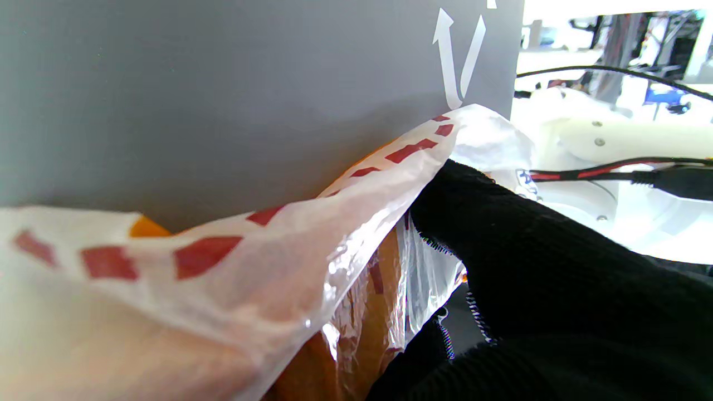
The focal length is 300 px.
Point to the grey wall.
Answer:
(222,83)

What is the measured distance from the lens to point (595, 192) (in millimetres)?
239

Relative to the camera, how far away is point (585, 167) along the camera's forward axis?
9.48 inches
